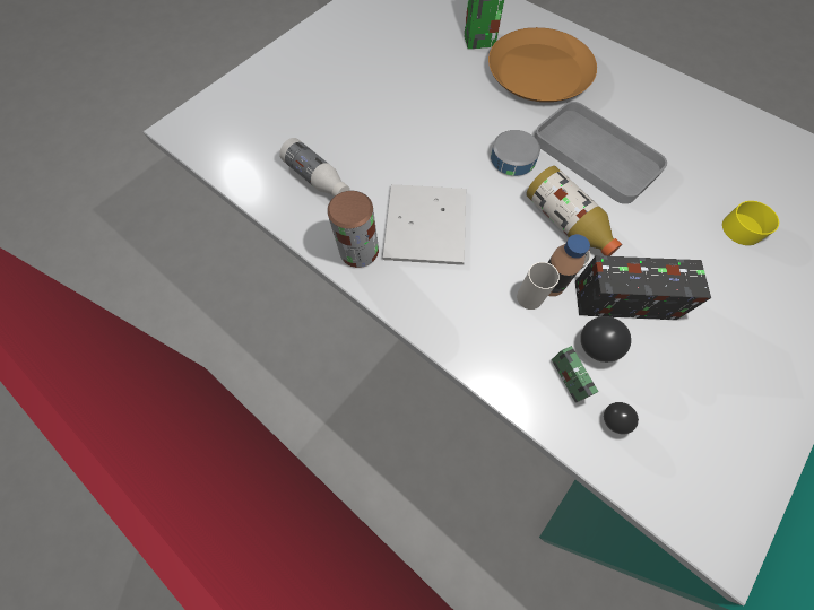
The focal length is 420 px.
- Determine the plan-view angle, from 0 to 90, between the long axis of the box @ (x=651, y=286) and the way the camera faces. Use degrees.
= 86
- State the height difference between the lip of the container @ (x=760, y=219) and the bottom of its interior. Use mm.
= 33
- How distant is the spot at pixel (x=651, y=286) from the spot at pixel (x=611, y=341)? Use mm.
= 99
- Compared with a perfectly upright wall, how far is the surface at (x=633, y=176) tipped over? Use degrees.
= 90
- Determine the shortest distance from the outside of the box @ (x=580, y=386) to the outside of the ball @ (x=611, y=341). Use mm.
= 25
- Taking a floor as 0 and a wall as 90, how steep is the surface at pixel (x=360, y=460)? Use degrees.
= 0
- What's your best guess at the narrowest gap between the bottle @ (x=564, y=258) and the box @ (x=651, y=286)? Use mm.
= 17
